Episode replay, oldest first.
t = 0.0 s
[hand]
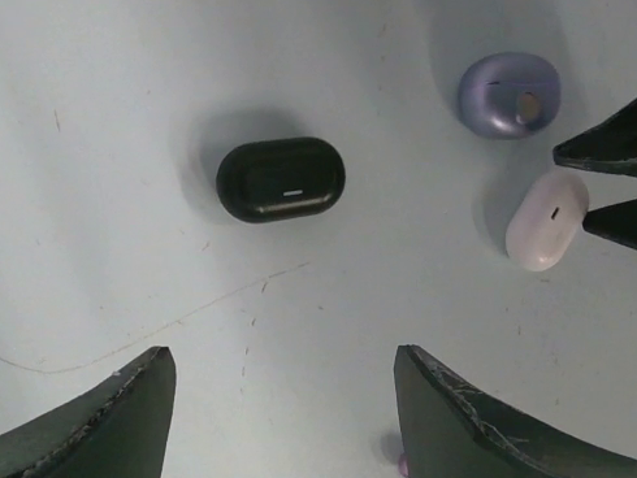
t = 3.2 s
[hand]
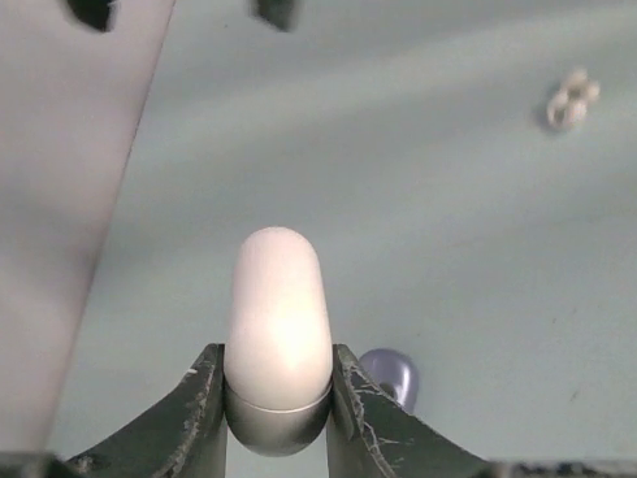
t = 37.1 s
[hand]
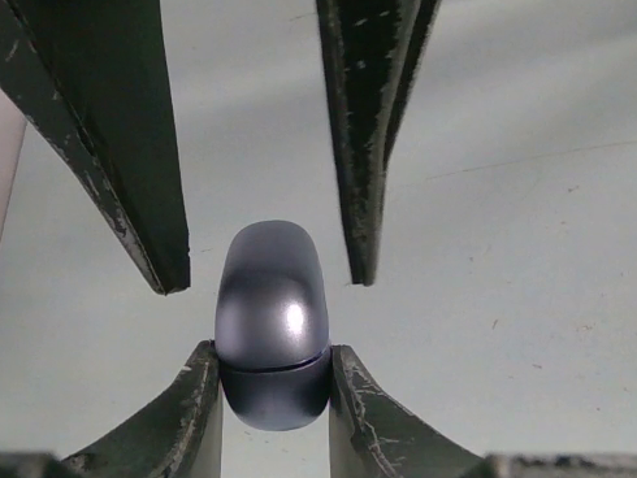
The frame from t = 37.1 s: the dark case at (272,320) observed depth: 12.6 cm
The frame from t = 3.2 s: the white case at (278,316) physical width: 2.3 cm
